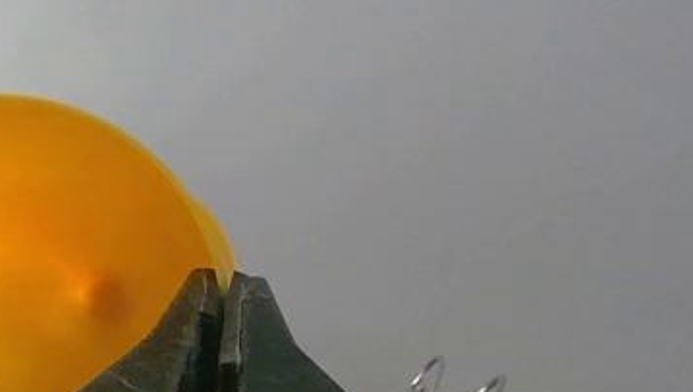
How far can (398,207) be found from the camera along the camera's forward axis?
2.484 feet

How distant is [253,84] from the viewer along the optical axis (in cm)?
75.0

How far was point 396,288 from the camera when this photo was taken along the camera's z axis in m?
0.803

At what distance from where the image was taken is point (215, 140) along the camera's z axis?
79.9cm

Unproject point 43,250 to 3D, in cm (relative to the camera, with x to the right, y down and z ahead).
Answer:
(-5.7, 1.0, 15.2)

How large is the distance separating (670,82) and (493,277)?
0.751 feet

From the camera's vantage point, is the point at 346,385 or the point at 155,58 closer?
the point at 155,58

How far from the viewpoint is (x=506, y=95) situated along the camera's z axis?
0.667m

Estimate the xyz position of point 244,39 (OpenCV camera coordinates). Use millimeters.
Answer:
(-91, -137, 730)

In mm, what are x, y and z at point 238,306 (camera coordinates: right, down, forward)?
(-16, 16, 124)

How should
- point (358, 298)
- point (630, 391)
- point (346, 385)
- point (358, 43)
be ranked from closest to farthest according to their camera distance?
point (358, 43)
point (630, 391)
point (358, 298)
point (346, 385)

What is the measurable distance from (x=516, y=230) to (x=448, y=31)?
0.181 metres

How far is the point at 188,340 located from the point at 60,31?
0.764 metres

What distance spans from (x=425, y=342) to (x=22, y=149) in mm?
717

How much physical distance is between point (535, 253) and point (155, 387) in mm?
661

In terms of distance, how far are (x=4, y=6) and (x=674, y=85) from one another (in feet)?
2.032

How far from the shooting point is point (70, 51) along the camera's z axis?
2.663ft

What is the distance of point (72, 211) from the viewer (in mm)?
147

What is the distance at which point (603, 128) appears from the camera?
65.1 centimetres

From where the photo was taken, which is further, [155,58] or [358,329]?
[358,329]

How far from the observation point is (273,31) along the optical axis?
2.352ft

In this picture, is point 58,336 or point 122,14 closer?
point 58,336

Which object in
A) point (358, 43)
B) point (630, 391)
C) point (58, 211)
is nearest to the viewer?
point (58, 211)
